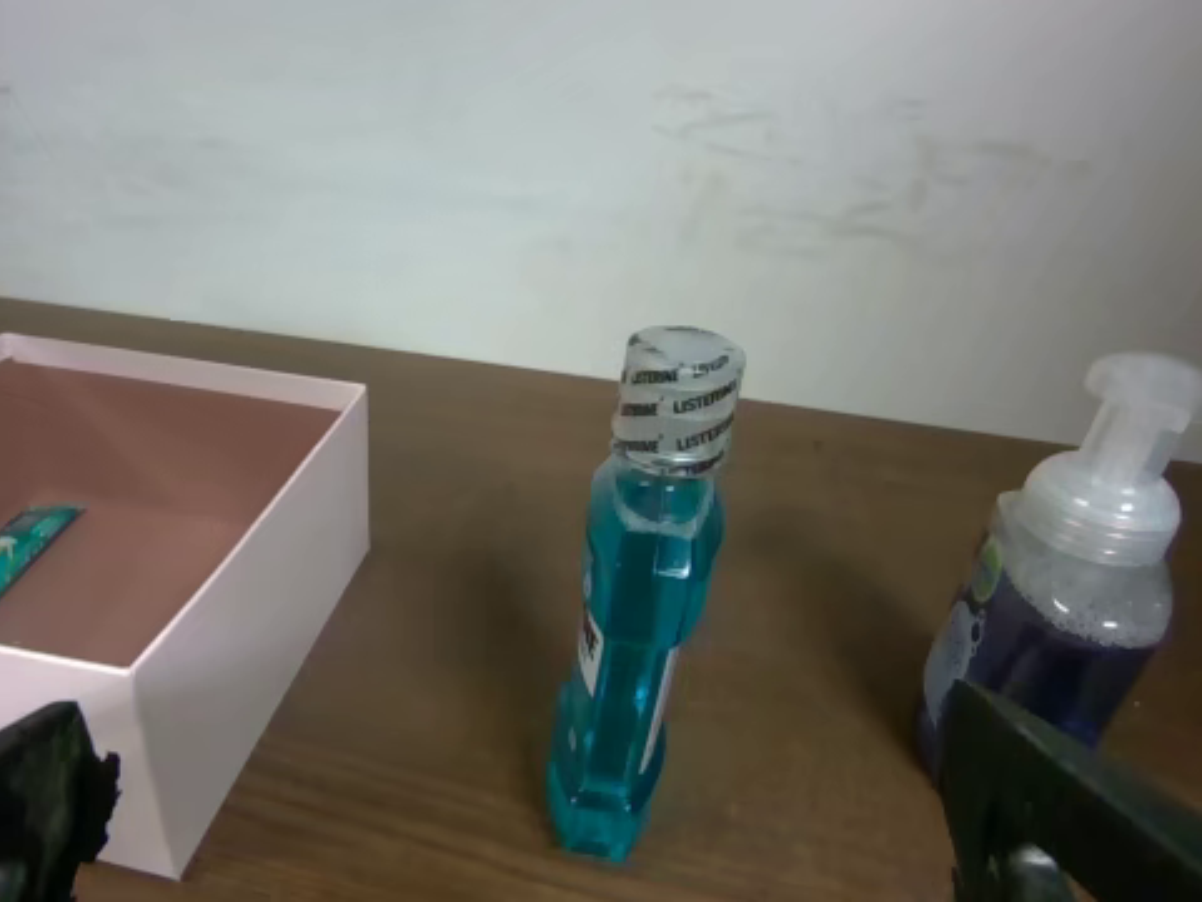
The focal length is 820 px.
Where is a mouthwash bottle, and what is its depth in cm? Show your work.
Position in the image: (654, 524)
Edge pixels: (583, 583), (705, 602)
Span in pixels = sqrt((705 - 583)^2 + (602 - 583)^2) = 123 px
True span ≈ 3.3 cm
Depth = focal length * true span / span in pixels = 820 * 3.3 / 123 = 22.0 cm
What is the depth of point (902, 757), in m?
0.322
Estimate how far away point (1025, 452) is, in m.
0.567
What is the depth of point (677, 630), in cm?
22.0
